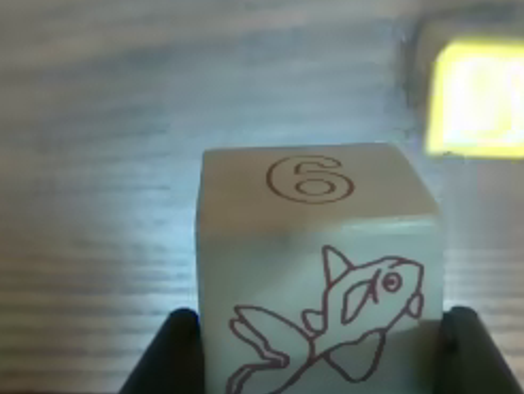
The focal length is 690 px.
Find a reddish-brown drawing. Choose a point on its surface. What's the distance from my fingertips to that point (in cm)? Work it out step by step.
Where the fingertips would meet: at (302, 350), depth ≈ 9.5 cm
Reddish-brown drawing: at (371, 297), depth ≈ 8.7 cm
Forward = object depth - fingertip depth = 8.7 - 9.5 = -0.8 cm
Right of the fingertips ≈ 0.9 cm
Down from the fingertips ≈ -1.0 cm
Straight-line distance = √(forward² + right² + down²) = √((-0.8)² + 0.9² + (-1.0)²) = 1.6 cm
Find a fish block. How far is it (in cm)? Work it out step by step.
Location: (318, 214)
Edges: (198, 292), (441, 283)
Size in the image = √((441 - 198)² + (292 - 283)²) = 243 px
Real size ≈ 3.1 cm
Distance = focal length · real size / size in the image = 690 · 3.1 / 243 = 8.8 cm
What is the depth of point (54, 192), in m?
0.216
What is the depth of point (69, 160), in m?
0.213
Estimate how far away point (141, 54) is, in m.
0.203
